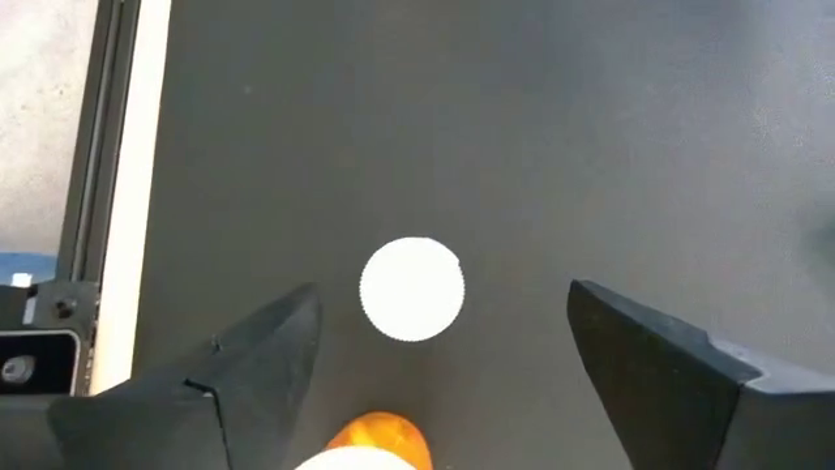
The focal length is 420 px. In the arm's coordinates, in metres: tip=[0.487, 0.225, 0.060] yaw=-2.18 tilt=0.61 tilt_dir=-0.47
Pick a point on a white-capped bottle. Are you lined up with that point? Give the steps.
White-capped bottle: at (411, 287)
Where the gripper would land if it went straight down: (455, 303)
Error right in the image ≈ -0.011 m
Error up in the image ≈ 0.003 m
Image right, in the arm's axes = (cos(yaw), sin(yaw)) = (cos(-2.18), sin(-2.18)) = (-0.572, -0.820)
Image up, in the arm's axes = (-sin(yaw), cos(yaw)) = (0.820, -0.572)
Move = error right × image right + error up × image up = -0.011 × (-0.572, -0.820) + 0.003 × (0.820, -0.572) = (0.009, 0.007) m
New position = tip + move = (0.487, 0.225) + (0.009, 0.007) = (0.496, 0.232) m
Length of the move = √(0.009² + 0.007²) = 0.011 m
Lined up (within 0.02 m)? 0.011 < 0.02, so yes
